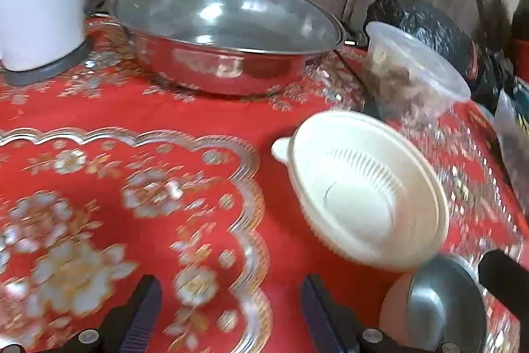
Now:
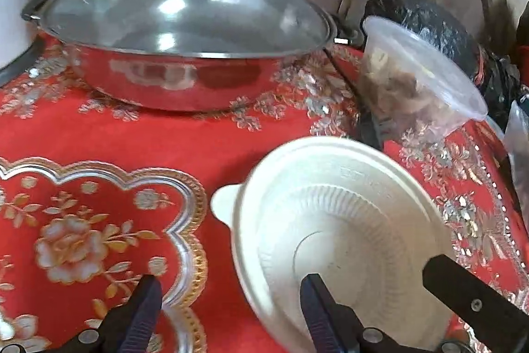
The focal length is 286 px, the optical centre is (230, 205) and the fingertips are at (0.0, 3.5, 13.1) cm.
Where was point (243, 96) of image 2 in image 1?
[277, 85]
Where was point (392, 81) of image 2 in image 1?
[390, 74]
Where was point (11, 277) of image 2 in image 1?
[98, 217]
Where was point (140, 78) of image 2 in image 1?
[198, 66]
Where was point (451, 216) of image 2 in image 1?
[445, 181]
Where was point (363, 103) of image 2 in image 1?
[368, 91]
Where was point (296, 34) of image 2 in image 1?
[314, 38]
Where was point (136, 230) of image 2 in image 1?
[207, 177]
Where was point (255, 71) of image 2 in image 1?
[286, 65]
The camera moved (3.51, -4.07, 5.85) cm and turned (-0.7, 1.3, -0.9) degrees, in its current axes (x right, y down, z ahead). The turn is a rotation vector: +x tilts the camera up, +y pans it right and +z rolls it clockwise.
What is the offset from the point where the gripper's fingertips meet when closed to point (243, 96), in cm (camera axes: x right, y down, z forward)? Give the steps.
Same point in image 1: (277, 85)
Lens distortion: too large to triangulate
Estimated depth ~ 20.9 cm
Right of the camera ~ 1.0 cm
Down from the camera ~ -8.4 cm
From the fingertips = (right, down, depth) - fingertips = (1.0, -8.4, 20.9) - (0.0, 3.5, 13.1) = (1.0, -11.9, 7.8) cm
Between the fingers? no
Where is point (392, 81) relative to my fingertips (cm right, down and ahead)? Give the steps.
Same point in image 1: (390, 74)
Lens distortion: too large to triangulate
Estimated depth ~ 22.6 cm
Right of the camera ~ 15.7 cm
Down from the camera ~ -12.0 cm
From the fingertips = (right, down, depth) - fingertips = (15.7, -12.0, 22.6) - (0.0, 3.5, 13.1) = (15.7, -15.5, 9.5) cm
Between the fingers? no
